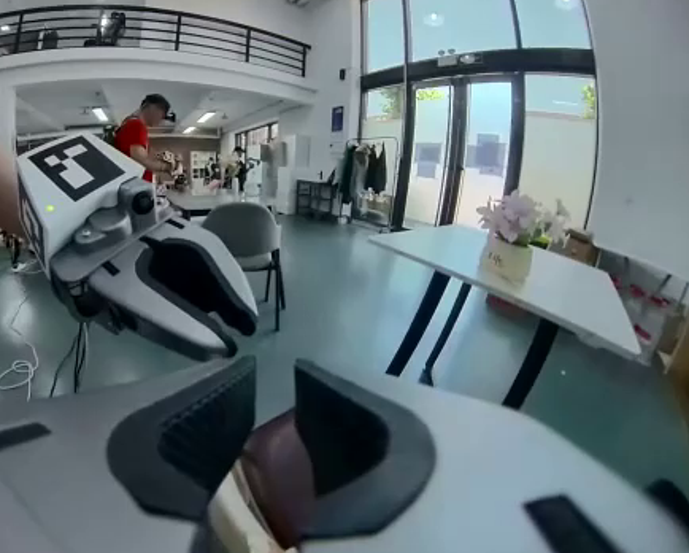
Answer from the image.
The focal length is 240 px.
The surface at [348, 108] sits 12.0 feet from the camera.
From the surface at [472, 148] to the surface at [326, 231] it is 8.2 feet.
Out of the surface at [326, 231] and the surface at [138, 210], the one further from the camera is the surface at [326, 231].
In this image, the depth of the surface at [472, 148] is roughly 9.8 feet.
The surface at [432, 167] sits 11.4 feet from the camera.
